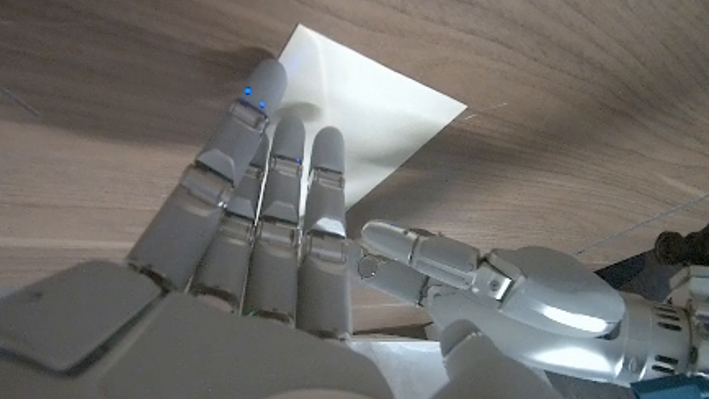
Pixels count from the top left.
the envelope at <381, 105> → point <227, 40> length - 0.083 m
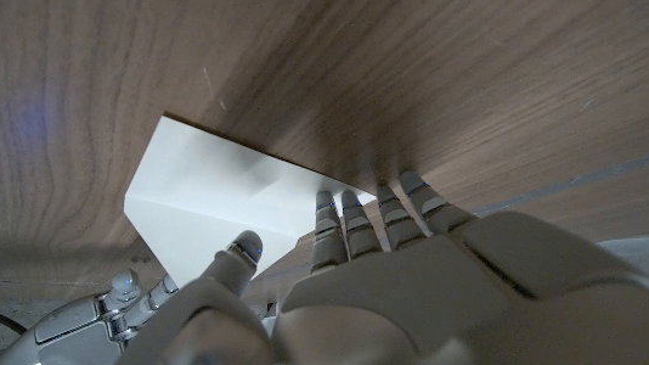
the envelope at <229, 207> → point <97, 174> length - 0.085 m
